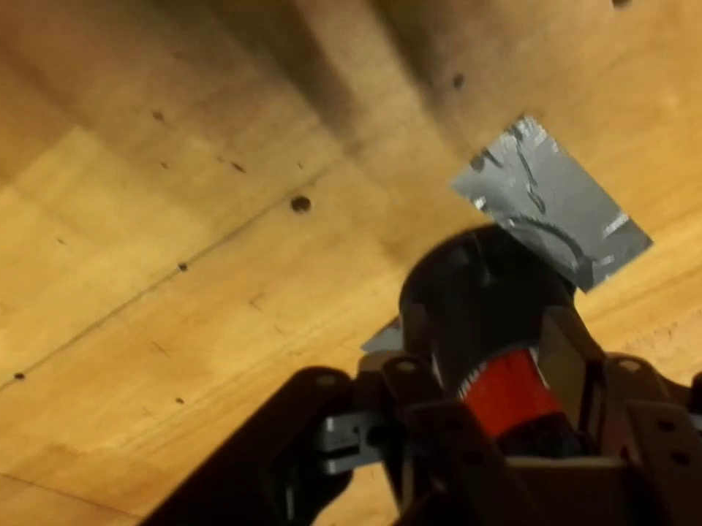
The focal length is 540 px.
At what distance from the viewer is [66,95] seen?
0.697 feet

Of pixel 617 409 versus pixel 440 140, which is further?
pixel 440 140

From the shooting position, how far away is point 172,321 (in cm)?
29.8

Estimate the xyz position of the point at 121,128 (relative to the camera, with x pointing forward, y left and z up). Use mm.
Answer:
(223, 92, 54)

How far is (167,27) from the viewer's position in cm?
19.9

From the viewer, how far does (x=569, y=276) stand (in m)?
0.298

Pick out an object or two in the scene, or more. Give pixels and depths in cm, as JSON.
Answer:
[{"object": "cup", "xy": [510, 391], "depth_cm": 22.3}]

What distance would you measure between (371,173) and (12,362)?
0.225 m

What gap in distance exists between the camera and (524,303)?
248 millimetres

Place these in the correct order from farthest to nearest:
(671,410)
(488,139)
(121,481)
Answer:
(121,481)
(488,139)
(671,410)

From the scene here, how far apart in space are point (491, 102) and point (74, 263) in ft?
0.682

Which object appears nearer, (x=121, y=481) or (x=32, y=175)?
(x=32, y=175)

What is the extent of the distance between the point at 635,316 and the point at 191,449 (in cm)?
31.5

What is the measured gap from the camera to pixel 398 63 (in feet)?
0.703

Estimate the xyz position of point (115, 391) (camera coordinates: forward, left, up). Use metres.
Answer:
(0.333, 0.140, -0.078)

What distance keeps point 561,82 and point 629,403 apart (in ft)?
0.547

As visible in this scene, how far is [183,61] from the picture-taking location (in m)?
0.207

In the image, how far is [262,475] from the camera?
90 mm
